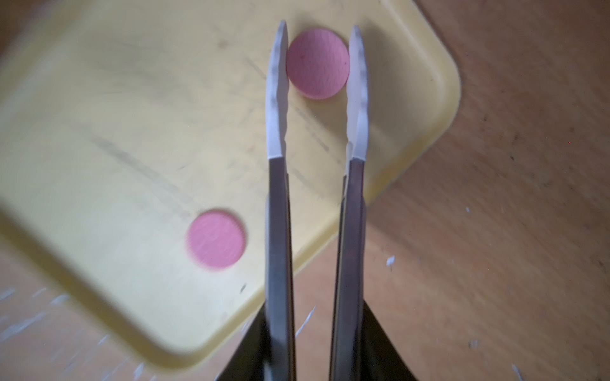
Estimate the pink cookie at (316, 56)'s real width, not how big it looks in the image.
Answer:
0.044 metres
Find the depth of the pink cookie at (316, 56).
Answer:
0.144 metres
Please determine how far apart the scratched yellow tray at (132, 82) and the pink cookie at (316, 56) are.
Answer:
0.129 metres
